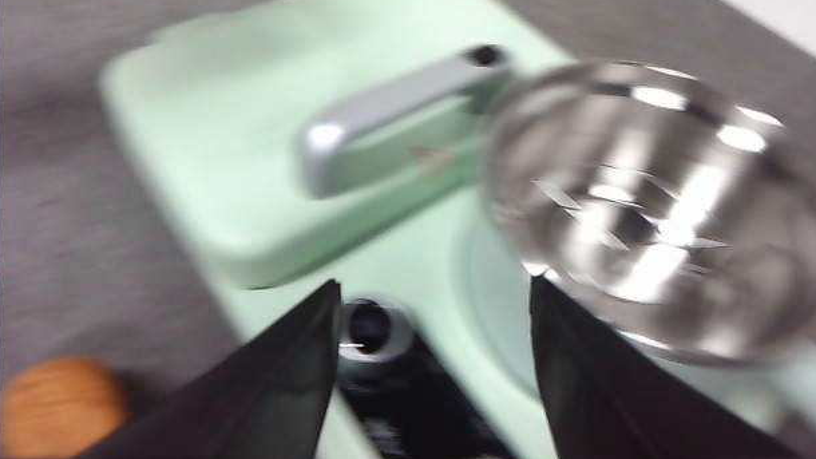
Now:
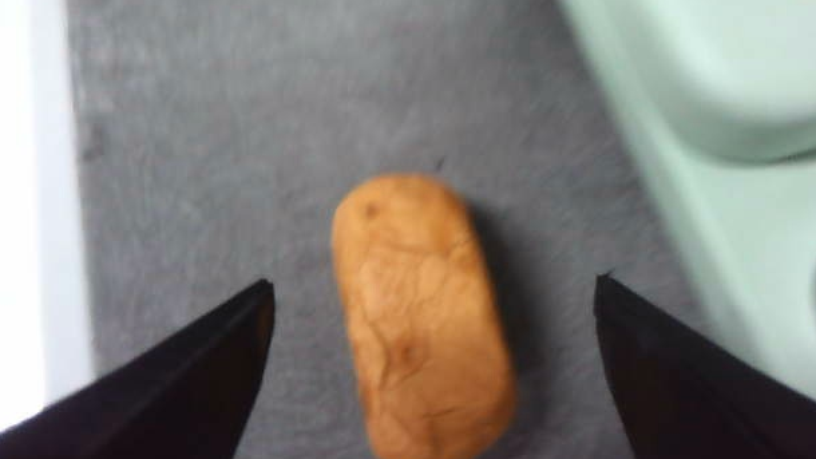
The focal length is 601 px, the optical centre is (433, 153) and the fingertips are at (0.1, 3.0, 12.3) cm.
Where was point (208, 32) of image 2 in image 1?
out of view
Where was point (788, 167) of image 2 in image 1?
[289, 288]
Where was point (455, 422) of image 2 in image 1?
out of view
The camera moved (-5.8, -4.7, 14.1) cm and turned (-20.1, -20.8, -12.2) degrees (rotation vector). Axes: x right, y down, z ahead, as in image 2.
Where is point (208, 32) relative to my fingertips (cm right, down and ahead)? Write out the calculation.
Same point in image 1: out of view, so can't triangulate
Estimated depth: about 26.8 cm
Right of the camera = (x - centre x) * depth / focal length = (208 - 433) * 26.8 / 601 = -10.0 cm
Down from the camera = (y - centre y) * depth / focal length = (32 - 153) * 26.8 / 601 = -5.4 cm
Offset = (right, down, depth) - fingertips = (-10.0, -5.4, 26.8) - (0.1, 3.0, 12.3) = (-10.1, -8.4, 14.5) cm
Between the fingers? no
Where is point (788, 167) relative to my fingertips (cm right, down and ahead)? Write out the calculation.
Same point in image 1: (289, 288)
Lens distortion: small
Corrected for the turn = (289, 288) rotated by (20.1, 20.8, 12.2) degrees = (509, 64)
Disparity in x = 509 - 788 = -279 px
Pixels from centre = 509 - 433 = 76 px
Depth = (focal length * move right - pixels from centre * move ahead) / disparity = (601 * (-5.8) - 76 * 14.1) / (-279) = (-3485.8 - 1071.6) / (-279) = -4557.4 / (-279) = 16.3 cm
Right of the camera = (x - centre x) * depth / focal length = (788 - 433) * 16.3 / 601 = 9.6 cm
Down from the camera = (y - centre y) * depth / focal length = (167 - 153) * 16.3 / 601 = 0.4 cm
Offset = (right, down, depth) - fingertips = (9.6, 0.4, 16.3) - (0.1, 3.0, 12.3) = (9.5, -2.6, 4.0) cm
Between the fingers? no
